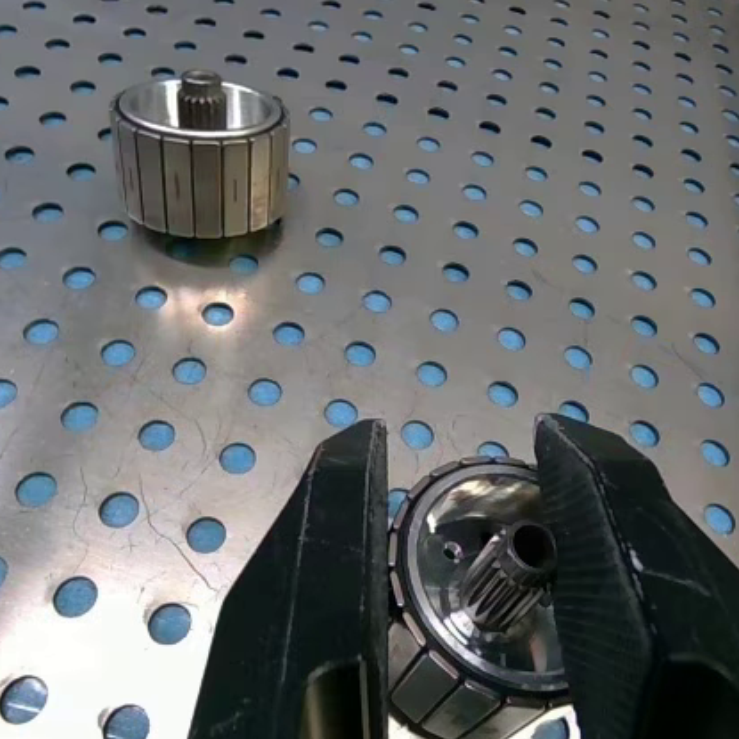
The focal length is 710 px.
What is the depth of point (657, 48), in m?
0.25
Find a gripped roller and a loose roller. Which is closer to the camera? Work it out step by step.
Gripped roller: pixel (481, 606), depth ≈ 8.7 cm
Loose roller: pixel (196, 155), depth ≈ 14.1 cm
Depths: 8.7 < 14.1
Answer: gripped roller
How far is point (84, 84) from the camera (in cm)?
19.2
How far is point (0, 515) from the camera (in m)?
0.12
